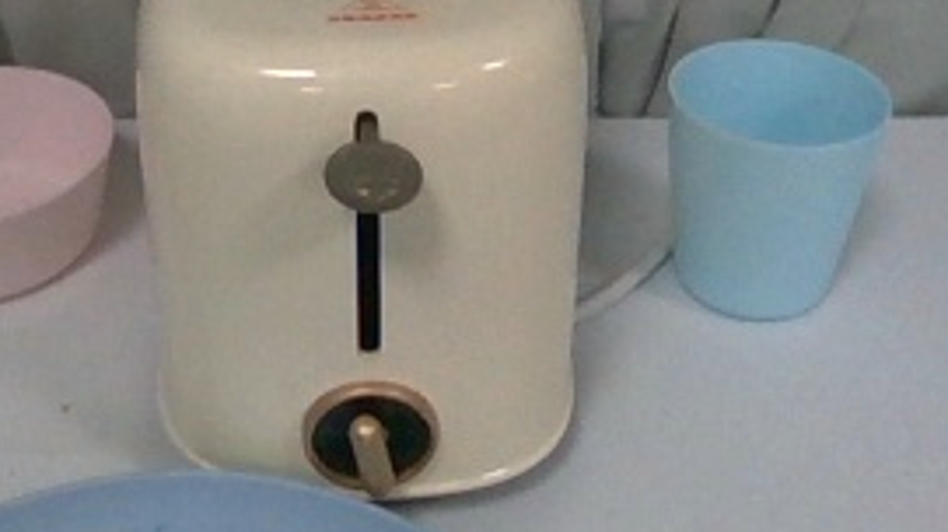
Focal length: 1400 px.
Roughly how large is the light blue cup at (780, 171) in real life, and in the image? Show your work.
True size ≈ 9.9 cm
Edge pixels: (780, 43), (780, 316)
Size in the image = 316 − 43 = 273 px
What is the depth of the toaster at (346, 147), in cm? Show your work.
True size ≈ 11.9 cm
Edge pixels: (141, 147), (582, 147)
Size in the image = 582 − 141 = 441 px
Distance from the camera = focal length × true size / size in the image = 1400 × 11.9 / 441 = 37.8 cm
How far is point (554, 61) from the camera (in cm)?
36.1
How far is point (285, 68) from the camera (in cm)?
35.6
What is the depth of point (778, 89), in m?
0.512
